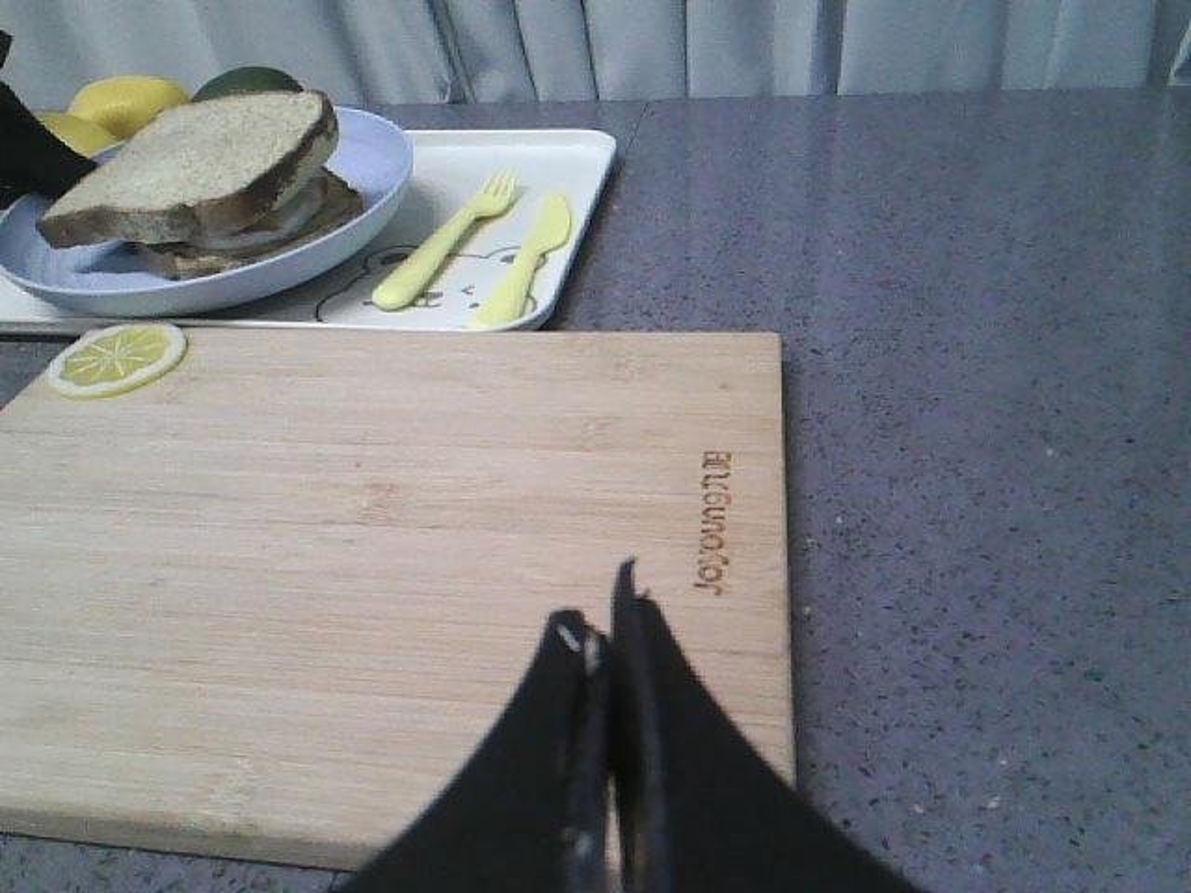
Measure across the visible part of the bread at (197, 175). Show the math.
True span: about 14.2 cm
Edges: (67, 192), (327, 159)
Apparent span = sqrt((327 - 67)^2 + (192 - 159)^2) = 262 px
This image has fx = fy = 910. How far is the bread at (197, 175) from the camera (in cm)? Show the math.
Distance = focal length * true span / apparent span = 910 * 14.2 / 262 = 49.3 cm
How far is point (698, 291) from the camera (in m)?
0.47
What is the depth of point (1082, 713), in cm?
25.7
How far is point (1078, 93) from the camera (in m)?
0.65
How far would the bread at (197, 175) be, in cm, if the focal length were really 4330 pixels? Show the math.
Distance = focal length * true span / apparent span = 4330 * 14.2 / 262 = 234.7 cm
